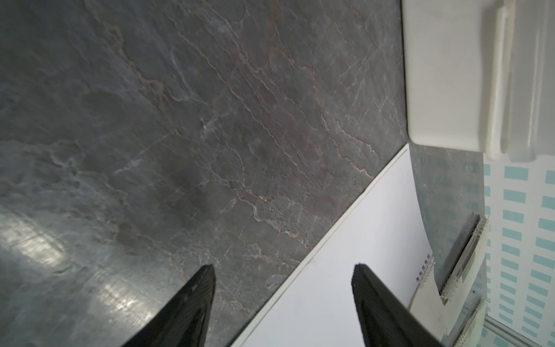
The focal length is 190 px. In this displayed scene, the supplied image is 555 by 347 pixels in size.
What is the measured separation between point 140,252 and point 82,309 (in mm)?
32

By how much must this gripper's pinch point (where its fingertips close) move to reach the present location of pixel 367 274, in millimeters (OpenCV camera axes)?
(37, -8, -12)

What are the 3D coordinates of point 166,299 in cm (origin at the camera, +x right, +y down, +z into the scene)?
(-6.5, 7.0, 11.1)

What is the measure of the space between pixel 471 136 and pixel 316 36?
6.02 inches

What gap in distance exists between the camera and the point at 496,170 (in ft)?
1.312

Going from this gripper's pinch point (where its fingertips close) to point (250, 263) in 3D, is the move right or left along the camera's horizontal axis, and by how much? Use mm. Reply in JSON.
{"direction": "left", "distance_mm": 21}

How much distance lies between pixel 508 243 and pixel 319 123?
2.183 feet

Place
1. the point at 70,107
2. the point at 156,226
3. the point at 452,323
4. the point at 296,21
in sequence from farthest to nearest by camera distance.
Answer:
the point at 452,323 → the point at 296,21 → the point at 156,226 → the point at 70,107

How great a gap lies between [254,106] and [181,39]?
47 millimetres

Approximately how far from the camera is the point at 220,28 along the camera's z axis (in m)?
0.104

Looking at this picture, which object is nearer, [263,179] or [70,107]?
[70,107]

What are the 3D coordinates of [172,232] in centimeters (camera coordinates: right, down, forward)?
(-6.0, 3.3, 10.7)

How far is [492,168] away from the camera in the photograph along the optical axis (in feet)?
1.323

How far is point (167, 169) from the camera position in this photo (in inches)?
4.00

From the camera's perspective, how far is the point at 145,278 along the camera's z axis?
10.3 centimetres

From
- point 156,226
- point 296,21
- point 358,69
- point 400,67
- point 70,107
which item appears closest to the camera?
point 70,107

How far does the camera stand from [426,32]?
0.165 meters

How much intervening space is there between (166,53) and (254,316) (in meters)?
0.168

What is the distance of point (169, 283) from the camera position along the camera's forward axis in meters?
0.110

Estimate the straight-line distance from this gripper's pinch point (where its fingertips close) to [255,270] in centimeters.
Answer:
5.1

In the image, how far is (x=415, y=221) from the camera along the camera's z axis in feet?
0.856

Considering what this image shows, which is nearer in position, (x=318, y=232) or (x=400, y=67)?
(x=318, y=232)

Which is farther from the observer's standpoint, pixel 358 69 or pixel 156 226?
pixel 358 69

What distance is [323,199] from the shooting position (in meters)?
0.164

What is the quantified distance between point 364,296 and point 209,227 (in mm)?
88

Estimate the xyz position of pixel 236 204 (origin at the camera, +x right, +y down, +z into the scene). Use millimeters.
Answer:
(-28, 21, 124)

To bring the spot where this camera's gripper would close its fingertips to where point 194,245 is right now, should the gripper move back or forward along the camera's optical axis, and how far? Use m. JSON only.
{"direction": "forward", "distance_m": 0.019}
